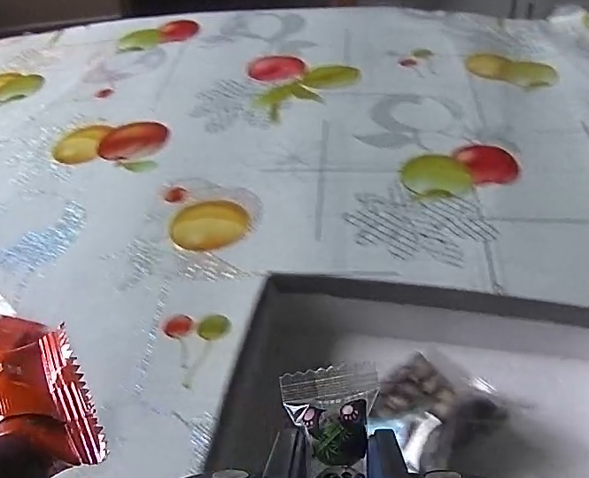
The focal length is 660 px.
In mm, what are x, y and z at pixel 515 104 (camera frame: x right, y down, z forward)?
(188, -119, 540)

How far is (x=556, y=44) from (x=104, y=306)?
0.507 meters

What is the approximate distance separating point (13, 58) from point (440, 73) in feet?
1.550

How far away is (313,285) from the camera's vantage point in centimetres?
33.7

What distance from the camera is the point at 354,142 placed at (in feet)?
1.654

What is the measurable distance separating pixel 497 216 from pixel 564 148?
10.9 cm

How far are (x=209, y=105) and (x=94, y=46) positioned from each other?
0.218 meters

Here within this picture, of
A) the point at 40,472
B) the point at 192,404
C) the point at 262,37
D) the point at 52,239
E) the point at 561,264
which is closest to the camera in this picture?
the point at 40,472

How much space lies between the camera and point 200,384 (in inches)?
13.47

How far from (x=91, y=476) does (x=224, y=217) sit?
20.2cm

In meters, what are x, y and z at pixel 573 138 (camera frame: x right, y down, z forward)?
(0.221, -0.084, 0.492)

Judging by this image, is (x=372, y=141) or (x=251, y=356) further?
(x=372, y=141)

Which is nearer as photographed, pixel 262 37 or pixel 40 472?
pixel 40 472

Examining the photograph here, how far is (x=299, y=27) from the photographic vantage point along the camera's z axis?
26.73 inches

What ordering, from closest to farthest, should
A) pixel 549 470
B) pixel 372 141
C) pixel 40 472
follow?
1. pixel 40 472
2. pixel 549 470
3. pixel 372 141

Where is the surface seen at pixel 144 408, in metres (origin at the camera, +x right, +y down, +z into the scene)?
(-0.079, 0.088, 0.332)

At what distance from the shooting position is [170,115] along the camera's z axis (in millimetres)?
556

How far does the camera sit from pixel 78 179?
0.496 m

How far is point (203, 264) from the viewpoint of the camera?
41.2 centimetres

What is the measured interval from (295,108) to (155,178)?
5.39 inches

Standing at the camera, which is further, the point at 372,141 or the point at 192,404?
the point at 372,141

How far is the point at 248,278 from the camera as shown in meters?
0.400

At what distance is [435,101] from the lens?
54.9cm
